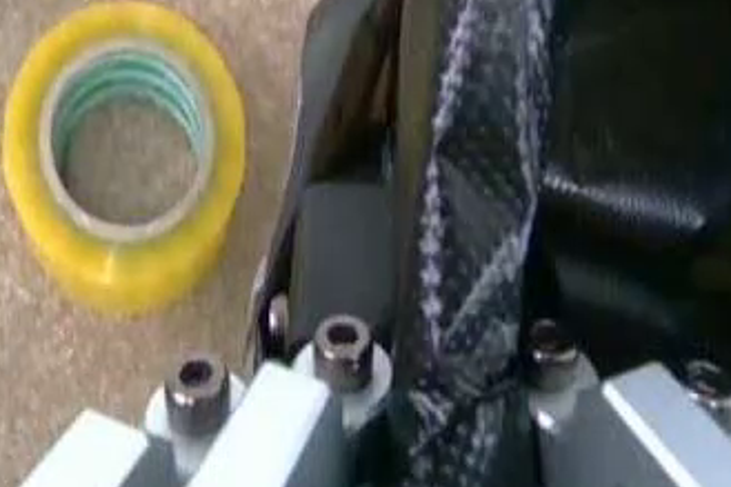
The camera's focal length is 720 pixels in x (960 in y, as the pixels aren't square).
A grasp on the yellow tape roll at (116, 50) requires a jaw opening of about 120mm.
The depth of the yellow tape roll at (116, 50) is 391mm.
